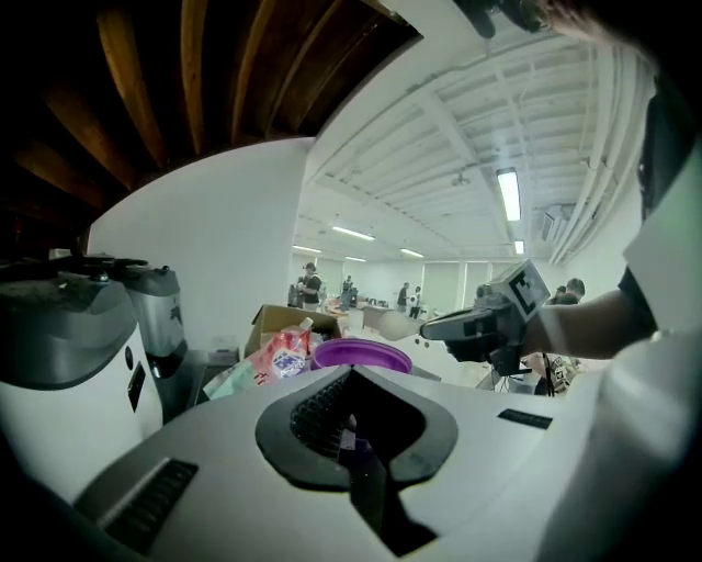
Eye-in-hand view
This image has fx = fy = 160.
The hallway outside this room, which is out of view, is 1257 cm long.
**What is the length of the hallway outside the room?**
The hallway is 1257 cm long.

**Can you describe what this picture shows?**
A fisheye view of a bright white room shows a purple round container, a cardboard box and colorful packaging near a white surface, with a person's arm and a black gripper on the right and several people in the background.

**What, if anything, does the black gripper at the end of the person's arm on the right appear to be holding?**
It appears to be holding a pale, rounded object at its tip.

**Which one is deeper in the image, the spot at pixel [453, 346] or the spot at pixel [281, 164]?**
spot at pixel [281, 164]

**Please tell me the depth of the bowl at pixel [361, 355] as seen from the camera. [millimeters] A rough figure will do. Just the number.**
338

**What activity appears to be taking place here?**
Someone seems to be using a hand-held gripper to handle items at a white work surface.

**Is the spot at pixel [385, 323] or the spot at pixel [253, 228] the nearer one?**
spot at pixel [385, 323]

